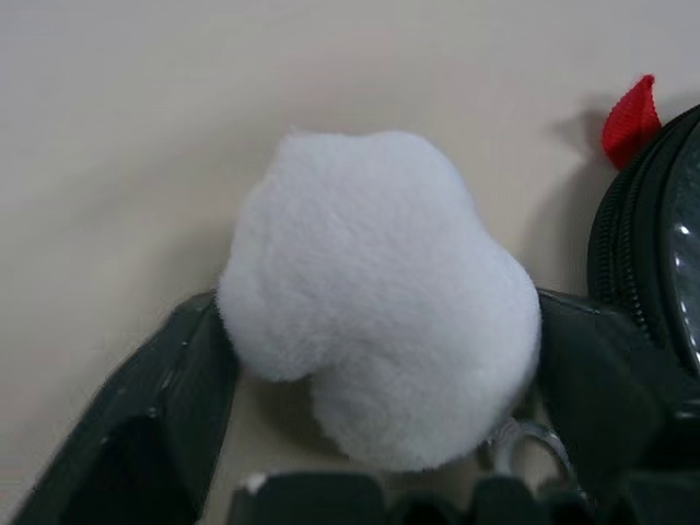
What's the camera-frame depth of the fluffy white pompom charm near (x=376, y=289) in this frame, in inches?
2.7

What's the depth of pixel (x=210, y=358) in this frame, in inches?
2.9

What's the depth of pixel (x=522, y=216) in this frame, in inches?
4.9

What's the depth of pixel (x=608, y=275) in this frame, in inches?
4.1

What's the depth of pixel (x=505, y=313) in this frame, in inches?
3.0

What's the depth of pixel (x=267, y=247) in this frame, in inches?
2.9

